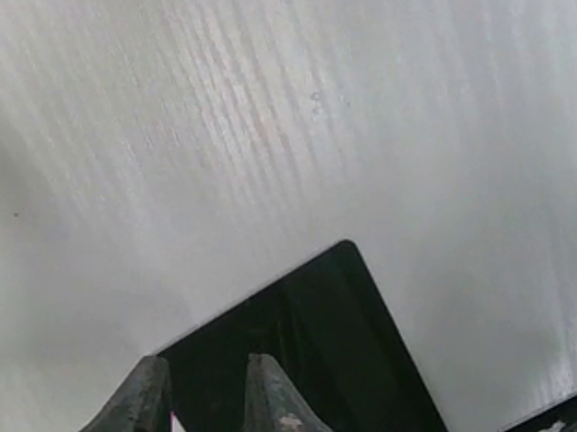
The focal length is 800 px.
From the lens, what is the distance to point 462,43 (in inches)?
7.02

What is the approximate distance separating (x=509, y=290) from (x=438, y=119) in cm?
4.7

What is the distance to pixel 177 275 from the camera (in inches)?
6.64

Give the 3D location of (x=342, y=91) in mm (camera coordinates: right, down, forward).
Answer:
(11, -26, 172)

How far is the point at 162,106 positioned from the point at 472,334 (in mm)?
93

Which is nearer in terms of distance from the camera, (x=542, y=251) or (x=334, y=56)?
(x=334, y=56)

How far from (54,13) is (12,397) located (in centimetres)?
7.9

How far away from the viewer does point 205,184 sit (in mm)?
166

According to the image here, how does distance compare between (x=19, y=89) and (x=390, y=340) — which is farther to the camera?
(x=390, y=340)

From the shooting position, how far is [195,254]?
16.9cm

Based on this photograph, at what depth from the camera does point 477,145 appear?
185 mm

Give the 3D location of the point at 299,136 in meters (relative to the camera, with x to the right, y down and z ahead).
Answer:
(0.002, -0.016, 0.171)

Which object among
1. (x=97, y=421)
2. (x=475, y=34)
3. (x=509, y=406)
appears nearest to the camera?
(x=97, y=421)

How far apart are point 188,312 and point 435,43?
0.255 feet

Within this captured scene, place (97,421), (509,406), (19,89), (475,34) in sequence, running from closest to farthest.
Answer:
(97,421) < (19,89) < (475,34) < (509,406)

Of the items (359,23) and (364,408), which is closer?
(359,23)

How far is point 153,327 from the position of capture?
0.169 metres

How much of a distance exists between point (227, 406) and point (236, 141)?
0.060 meters

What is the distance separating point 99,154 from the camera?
15.8 centimetres

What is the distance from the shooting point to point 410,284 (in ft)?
0.616

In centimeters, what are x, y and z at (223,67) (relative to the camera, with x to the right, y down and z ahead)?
(-1.3, -2.9, 16.2)

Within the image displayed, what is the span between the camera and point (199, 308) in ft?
0.564
